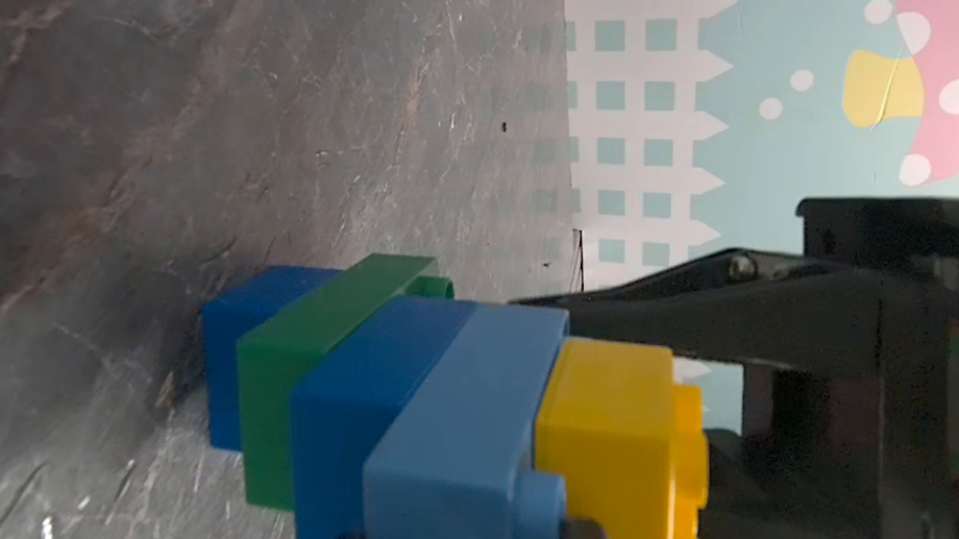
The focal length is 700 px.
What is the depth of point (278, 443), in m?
0.129
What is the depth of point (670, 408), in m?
0.101
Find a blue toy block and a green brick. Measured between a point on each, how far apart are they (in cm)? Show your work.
Blue toy block: at (455, 496), depth ≈ 8.3 cm
Green brick: at (294, 340), depth ≈ 12.9 cm
Offset across the image ≈ 3.0 cm
Depth offset = 12.9 - 8.3 = 4.6 cm
Straight-line distance = √(offset across the image² + depth offset²) = √(3.0² + 4.6²) = 5.5 cm
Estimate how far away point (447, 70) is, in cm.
31.3
